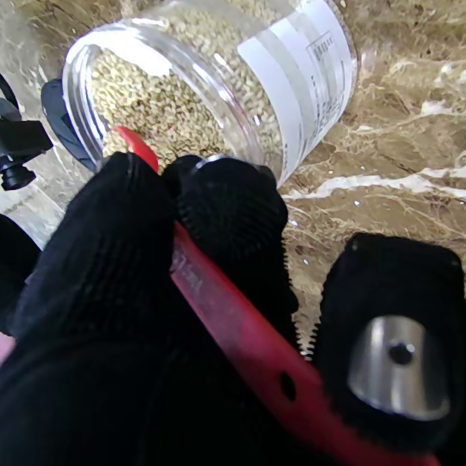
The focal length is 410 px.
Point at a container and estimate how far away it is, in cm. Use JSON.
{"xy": [220, 73], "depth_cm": 11.9}
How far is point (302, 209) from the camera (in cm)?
25.2
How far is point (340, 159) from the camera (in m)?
0.214
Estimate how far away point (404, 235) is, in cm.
22.2
